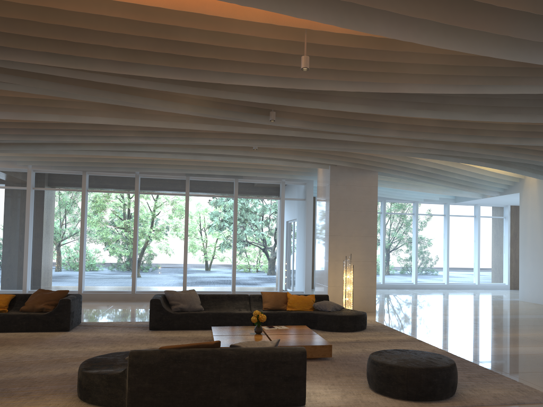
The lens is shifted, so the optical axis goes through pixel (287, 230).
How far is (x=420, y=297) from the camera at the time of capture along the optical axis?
51.4ft

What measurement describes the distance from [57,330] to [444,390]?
6483 millimetres

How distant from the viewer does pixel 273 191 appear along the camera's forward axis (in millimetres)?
14001

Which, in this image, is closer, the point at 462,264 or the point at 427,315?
the point at 427,315

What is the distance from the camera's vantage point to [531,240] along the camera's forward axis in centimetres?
1472

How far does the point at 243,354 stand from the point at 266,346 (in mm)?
370

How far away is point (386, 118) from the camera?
306 inches

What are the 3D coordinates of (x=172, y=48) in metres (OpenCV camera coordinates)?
(-1.27, -2.00, 5.16)

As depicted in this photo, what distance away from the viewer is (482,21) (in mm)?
4295

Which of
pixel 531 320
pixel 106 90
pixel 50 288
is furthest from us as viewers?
pixel 50 288

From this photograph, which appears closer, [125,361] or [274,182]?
[125,361]

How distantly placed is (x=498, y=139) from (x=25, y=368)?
26.6 feet

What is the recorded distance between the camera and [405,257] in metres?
18.9

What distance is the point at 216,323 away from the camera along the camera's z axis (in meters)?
8.63

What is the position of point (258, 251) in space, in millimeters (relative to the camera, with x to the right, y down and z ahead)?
(-863, 614, 13858)

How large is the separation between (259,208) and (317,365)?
817 cm

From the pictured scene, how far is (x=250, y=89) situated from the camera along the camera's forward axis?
6.22 metres

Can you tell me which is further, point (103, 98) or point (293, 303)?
point (293, 303)

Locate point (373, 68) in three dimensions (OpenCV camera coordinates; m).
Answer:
(1.01, -1.92, 5.56)

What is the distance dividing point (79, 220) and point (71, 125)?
4.85m

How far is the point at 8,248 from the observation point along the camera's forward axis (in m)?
12.6

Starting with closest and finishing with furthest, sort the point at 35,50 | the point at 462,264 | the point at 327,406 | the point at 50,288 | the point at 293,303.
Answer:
the point at 327,406 → the point at 35,50 → the point at 293,303 → the point at 50,288 → the point at 462,264

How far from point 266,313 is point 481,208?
13.9m
